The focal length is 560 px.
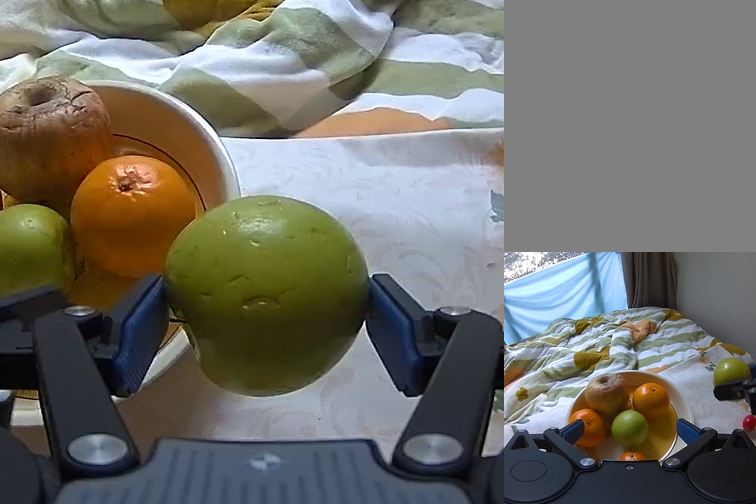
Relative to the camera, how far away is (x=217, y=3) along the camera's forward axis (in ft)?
2.02

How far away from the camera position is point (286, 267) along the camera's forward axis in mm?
118

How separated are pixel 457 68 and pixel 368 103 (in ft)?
0.41

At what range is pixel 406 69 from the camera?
581mm

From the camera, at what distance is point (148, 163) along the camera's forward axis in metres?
0.25

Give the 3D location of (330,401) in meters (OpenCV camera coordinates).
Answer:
(0.033, 0.065, 0.238)

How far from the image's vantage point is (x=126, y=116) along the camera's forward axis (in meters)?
0.31

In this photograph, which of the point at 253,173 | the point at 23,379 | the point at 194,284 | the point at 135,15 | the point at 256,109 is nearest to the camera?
the point at 23,379

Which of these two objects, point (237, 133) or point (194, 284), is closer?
point (194, 284)

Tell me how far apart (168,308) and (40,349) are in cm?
4.9

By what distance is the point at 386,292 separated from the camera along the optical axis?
123 mm

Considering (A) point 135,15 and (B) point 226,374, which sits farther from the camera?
(A) point 135,15

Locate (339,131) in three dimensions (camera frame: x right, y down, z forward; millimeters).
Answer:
(79, -107, 501)

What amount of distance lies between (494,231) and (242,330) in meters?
0.19

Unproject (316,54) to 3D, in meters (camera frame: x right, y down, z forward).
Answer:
(0.063, -0.191, 0.529)

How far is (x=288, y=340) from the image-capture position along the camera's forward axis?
0.12 meters

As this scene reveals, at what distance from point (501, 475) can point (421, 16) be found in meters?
0.68

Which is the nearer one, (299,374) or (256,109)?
(299,374)

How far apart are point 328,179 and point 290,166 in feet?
0.08

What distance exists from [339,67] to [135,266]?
15.02 inches

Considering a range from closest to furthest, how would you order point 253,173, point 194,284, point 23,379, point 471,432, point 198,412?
point 471,432, point 23,379, point 194,284, point 198,412, point 253,173

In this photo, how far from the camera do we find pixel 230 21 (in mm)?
581

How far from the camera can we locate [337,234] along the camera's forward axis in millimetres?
126
